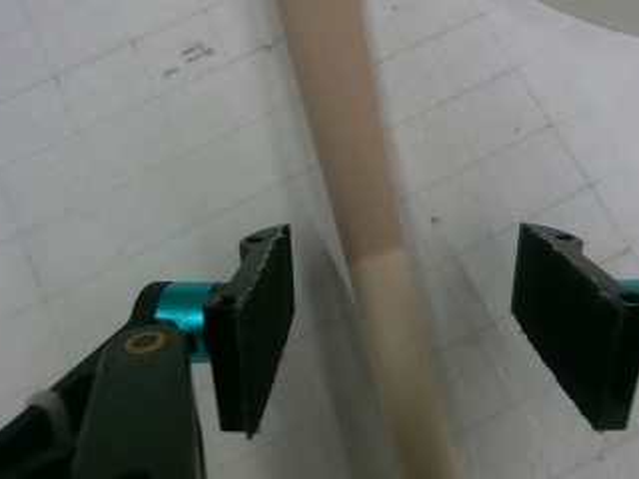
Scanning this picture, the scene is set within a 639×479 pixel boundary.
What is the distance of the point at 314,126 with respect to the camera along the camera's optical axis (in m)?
0.12

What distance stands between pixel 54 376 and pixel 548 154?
0.14 m

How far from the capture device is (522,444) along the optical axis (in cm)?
10.2

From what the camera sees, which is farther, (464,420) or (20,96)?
(20,96)

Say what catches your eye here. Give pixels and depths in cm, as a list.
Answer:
- handle (356, 180): 11.3 cm

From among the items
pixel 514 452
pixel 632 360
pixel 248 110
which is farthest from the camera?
pixel 248 110

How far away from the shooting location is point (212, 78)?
0.412 feet

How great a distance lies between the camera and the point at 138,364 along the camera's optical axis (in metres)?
0.06

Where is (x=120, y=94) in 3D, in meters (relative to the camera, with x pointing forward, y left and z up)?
(0.127, 0.056, 0.041)

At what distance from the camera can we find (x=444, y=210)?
0.11 meters

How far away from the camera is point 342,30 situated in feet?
0.39

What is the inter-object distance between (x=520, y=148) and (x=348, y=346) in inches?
2.80

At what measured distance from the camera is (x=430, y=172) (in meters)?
0.12

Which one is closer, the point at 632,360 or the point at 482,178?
the point at 632,360

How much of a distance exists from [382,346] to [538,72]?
0.09m

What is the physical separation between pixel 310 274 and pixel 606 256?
78 millimetres

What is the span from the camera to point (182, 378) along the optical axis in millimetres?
60

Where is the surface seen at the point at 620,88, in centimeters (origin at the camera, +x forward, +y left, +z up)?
(11.6, -8.6, 4.3)
